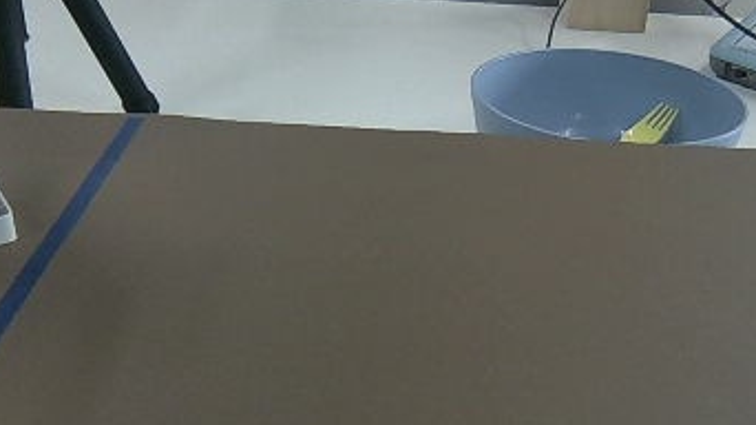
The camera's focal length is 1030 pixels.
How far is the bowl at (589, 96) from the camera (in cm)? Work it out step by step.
Physical span: about 19.5 cm
Edge pixels: (471, 89), (740, 101)
Span in the image = sqrt((740 - 471)^2 + (101 - 89)^2) = 269 px
Depth = focal length * physical span / span in the image = 1030 * 19.5 / 269 = 74.7 cm
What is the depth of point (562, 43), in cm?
113.3
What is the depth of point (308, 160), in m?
0.573
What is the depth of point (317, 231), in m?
0.504
